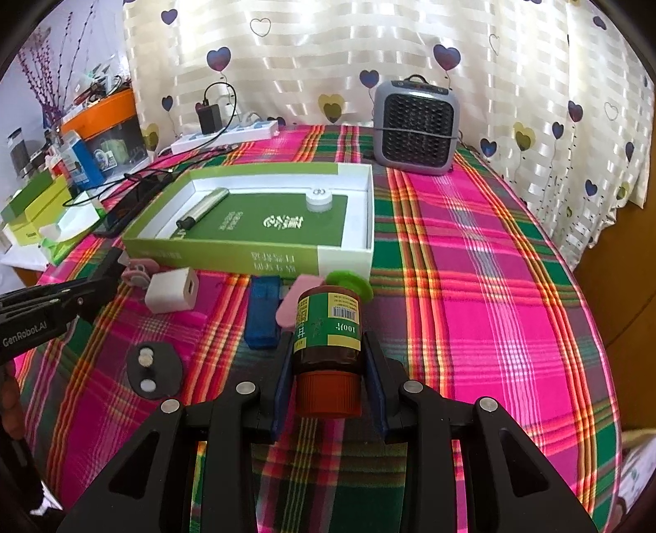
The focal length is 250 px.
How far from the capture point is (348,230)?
0.771 feet

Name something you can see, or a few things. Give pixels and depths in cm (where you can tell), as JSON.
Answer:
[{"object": "black disc", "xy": [153, 370], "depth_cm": 12.4}, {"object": "small pink fan", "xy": [294, 305]}, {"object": "grey mini heater", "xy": [415, 125], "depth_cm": 28.3}, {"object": "brown pill bottle", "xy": [330, 329], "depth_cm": 10.0}, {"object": "blue block", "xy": [263, 311], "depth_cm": 15.9}, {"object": "box", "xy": [262, 256], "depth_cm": 18.2}]

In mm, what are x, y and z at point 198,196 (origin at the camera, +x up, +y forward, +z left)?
(95, 300, 173)

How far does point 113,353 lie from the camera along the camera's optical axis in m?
0.143

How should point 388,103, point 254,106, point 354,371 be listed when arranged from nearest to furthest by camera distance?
point 354,371 < point 388,103 < point 254,106

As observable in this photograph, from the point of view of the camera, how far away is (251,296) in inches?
6.62

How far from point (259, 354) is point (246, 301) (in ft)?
0.152

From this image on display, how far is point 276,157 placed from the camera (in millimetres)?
380

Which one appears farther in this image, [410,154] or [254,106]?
[254,106]

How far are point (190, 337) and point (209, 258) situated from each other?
2.60 inches

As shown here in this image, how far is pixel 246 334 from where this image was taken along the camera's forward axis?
5.87 inches

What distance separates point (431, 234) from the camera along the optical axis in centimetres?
23.3

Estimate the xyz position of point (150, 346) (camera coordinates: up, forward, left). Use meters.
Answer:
(-0.053, 0.136, 0.121)

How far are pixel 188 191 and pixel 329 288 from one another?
0.932ft

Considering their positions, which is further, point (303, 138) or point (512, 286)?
point (303, 138)

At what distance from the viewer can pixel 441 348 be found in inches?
5.95

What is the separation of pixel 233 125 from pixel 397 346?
58.0 cm

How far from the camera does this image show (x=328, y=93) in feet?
1.563
